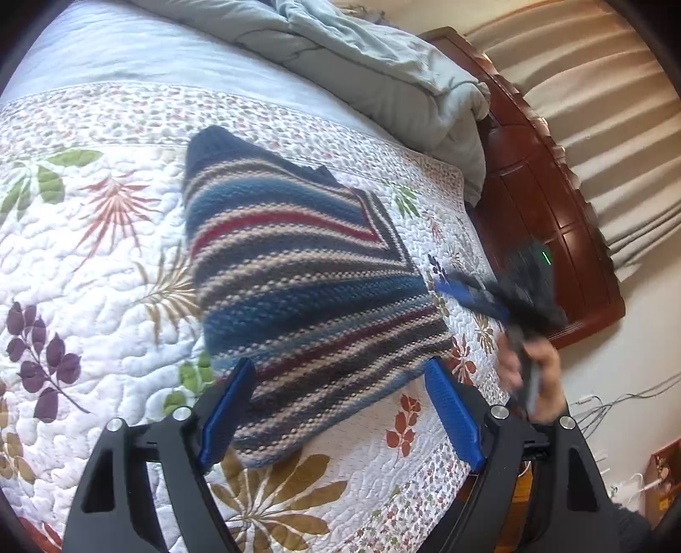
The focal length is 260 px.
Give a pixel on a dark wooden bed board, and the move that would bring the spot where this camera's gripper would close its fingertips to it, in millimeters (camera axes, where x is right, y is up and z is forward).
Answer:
[545, 204], offset (848, 389, 664)

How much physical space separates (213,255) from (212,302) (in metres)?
0.030

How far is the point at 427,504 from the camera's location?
28.3 cm

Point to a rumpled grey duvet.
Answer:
(361, 64)

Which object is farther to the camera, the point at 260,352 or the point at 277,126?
the point at 277,126

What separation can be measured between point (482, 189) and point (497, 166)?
6.12 inches

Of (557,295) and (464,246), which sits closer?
(464,246)

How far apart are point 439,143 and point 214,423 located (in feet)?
2.836

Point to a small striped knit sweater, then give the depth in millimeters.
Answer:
(298, 276), 170 millimeters

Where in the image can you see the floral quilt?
(85, 255)

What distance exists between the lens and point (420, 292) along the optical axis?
27.8cm

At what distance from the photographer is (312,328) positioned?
0.174m

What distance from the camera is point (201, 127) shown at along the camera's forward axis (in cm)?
25.9

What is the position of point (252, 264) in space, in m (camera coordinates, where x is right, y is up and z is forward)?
(-0.054, 0.015, 0.154)

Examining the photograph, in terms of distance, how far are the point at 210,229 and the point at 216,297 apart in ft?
0.155

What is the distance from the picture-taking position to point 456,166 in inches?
30.34

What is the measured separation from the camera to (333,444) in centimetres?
21.8

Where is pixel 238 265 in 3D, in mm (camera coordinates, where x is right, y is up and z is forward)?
(-62, 15, 150)

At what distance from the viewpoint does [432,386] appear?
11.1 centimetres

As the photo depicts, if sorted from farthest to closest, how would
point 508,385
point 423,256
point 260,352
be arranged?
point 423,256 > point 508,385 > point 260,352

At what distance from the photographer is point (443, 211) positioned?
672 mm
